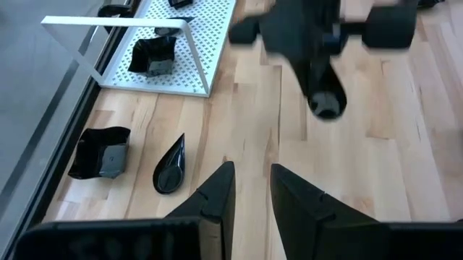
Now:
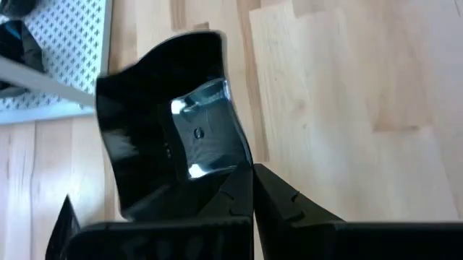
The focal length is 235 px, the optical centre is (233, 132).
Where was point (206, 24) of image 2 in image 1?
[280, 66]
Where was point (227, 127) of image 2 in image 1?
[307, 100]
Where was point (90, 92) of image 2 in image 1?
[201, 84]
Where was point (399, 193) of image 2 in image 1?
[376, 168]
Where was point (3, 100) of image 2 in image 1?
[139, 77]
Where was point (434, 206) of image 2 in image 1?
[393, 177]
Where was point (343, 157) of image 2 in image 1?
[348, 146]
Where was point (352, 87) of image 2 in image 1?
[357, 113]
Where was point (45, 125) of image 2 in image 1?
[165, 97]
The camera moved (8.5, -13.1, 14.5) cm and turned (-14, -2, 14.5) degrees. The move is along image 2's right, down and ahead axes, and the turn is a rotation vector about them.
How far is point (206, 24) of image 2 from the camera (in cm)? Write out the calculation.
Same point in image 1: (280, 66)
Lens distortion: small
Corrected for the turn = (280, 66) rotated by (14, 2, -14.5) degrees = (266, -15)
Shift in x = 266 - 206 = 60 px
Pixels from centre = 266 - 233 = 33 px
Depth = (focal length * move right - pixels from centre * move ahead) / shift = (235 * 8.5 - 33 * 14.5) / 60 = (1997.5 - 478.5) / 60 = 1519 / 60 = 25.3 cm
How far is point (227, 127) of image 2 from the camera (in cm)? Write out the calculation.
Same point in image 1: (307, 100)
Lens distortion: small
Corrected for the turn = (307, 100) rotated by (14, 2, -14.5) degrees = (303, 17)
Shift in y = 17 - 127 = -110 px
Pixels from centre = 17 - 132 = -115 px
Depth = (focal length * move down - pixels from centre * move ahead) / shift = (235 * (-13.1) - (-115) * 14.5) / (-110) = (-3078.5 - (-1667.5)) / (-110) = -1411 / (-110) = 12.8 cm
